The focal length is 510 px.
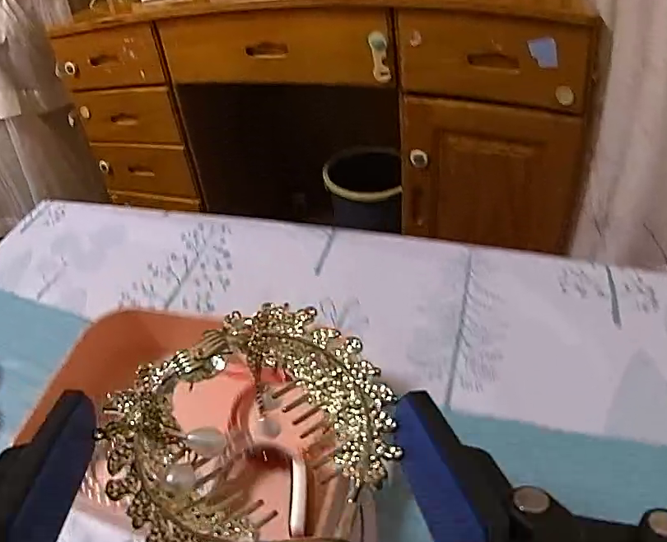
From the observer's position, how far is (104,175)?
127.0 cm

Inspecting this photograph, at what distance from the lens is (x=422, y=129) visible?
0.895 m

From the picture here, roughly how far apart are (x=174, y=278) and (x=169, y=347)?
3.26 inches

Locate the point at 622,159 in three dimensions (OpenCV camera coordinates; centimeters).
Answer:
(39.0, -14.2, 58.0)

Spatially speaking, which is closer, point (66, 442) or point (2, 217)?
point (66, 442)

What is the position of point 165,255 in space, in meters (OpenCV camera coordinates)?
(-0.139, -0.013, 0.405)

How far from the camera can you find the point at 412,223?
104.6cm

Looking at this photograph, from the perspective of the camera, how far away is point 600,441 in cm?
25.4

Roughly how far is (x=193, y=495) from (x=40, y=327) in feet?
1.049

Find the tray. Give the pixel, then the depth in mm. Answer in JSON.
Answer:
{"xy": [112, 335], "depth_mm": 300}

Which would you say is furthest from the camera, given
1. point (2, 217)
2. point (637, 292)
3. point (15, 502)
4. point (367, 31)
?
point (2, 217)

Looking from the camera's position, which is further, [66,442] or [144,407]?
[144,407]

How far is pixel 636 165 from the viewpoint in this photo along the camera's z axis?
48.9 centimetres

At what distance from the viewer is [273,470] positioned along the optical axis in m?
0.260

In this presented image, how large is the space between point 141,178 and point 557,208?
99.2 centimetres

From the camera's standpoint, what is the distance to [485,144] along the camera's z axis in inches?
34.23

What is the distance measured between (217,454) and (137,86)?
1102 millimetres

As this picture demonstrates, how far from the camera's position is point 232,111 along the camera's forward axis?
122.2 cm
